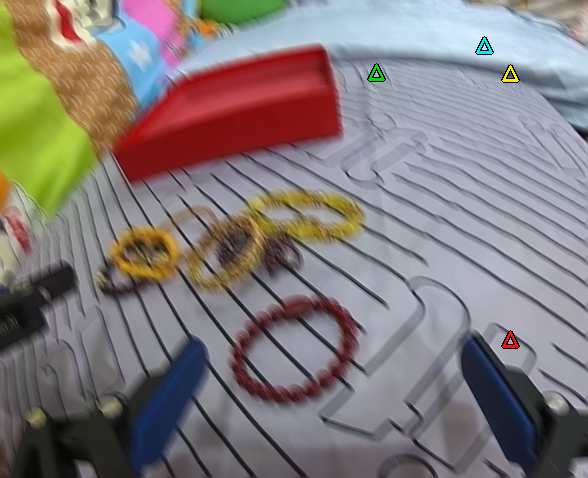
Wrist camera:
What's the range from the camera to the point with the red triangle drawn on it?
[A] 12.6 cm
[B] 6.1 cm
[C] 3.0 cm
[A]
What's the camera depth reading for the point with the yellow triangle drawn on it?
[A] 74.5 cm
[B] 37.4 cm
[B]
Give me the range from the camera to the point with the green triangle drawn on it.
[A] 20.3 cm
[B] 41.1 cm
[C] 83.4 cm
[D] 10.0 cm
[B]
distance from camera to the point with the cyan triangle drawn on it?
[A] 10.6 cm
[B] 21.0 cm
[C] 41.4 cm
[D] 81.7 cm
[C]
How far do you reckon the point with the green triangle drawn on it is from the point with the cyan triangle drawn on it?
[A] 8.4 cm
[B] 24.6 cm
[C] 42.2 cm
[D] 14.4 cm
[B]
